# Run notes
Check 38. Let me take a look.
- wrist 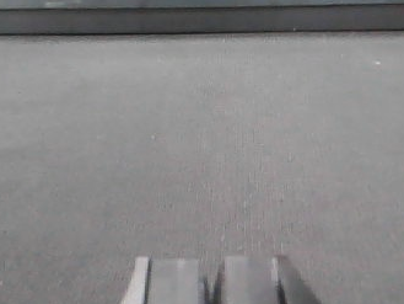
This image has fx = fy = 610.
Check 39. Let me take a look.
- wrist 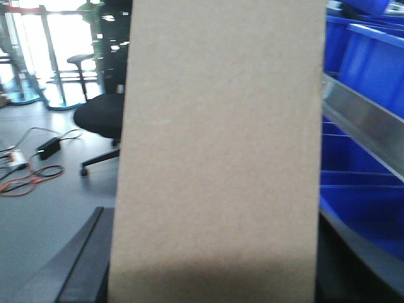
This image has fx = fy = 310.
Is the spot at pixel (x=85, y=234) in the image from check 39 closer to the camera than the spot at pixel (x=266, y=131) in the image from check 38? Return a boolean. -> True
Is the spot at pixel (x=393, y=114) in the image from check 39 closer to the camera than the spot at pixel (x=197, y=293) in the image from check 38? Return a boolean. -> False
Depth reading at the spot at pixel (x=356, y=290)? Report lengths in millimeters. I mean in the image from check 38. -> 353 millimeters
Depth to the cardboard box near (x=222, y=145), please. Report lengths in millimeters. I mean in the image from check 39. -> 73 millimeters
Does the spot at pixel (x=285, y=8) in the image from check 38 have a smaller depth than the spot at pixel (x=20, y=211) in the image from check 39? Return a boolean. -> True
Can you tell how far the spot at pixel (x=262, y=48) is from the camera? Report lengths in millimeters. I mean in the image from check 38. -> 877 millimeters
